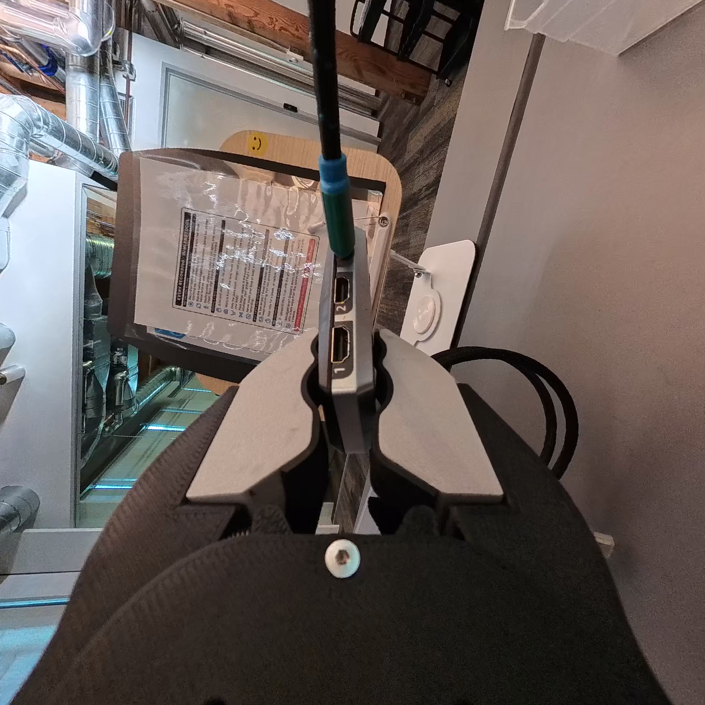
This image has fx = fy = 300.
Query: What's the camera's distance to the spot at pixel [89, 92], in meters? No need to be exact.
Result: 2.4 m.
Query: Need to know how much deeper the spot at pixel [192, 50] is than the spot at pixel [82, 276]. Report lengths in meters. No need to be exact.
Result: 1.2 m.
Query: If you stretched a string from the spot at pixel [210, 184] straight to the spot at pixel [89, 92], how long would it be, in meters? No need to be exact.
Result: 3.5 m.
